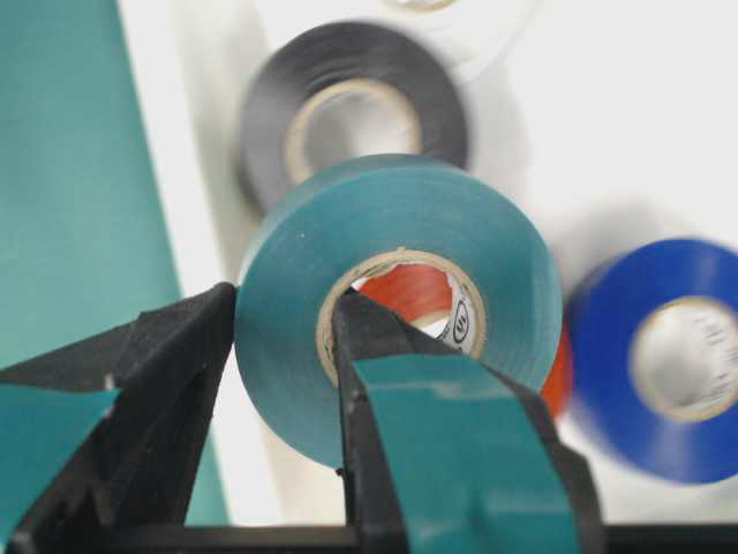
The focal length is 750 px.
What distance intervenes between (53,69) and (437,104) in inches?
5.12

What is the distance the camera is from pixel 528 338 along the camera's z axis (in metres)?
0.140

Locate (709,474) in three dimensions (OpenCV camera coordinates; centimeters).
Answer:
(10.4, 5.6, 22.5)

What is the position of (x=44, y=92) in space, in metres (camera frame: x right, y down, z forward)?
(-0.106, -0.064, 0.248)

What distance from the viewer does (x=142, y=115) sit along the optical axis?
249mm

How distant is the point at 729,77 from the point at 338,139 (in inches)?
5.51

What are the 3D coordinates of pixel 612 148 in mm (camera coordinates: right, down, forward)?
(85, -48, 257)

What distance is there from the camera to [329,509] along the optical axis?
0.228 metres

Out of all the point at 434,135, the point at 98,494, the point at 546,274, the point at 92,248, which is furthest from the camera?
the point at 92,248

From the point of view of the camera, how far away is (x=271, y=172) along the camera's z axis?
8.80 inches

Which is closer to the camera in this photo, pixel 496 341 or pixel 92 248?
pixel 496 341

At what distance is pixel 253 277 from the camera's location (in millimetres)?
130

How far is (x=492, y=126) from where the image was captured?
0.255m

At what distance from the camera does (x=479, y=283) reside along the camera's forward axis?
13.7cm

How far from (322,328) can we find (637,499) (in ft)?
0.537

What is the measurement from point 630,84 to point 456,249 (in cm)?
16.0

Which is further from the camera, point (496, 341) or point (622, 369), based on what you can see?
point (622, 369)

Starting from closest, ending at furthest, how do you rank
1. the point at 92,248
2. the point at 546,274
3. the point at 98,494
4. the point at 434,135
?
1. the point at 98,494
2. the point at 546,274
3. the point at 434,135
4. the point at 92,248

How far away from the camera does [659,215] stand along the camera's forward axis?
255 millimetres

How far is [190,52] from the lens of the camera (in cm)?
24.2

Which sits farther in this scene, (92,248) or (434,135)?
(92,248)

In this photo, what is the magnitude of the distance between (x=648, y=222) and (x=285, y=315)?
0.166 m

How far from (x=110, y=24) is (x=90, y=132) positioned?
38mm
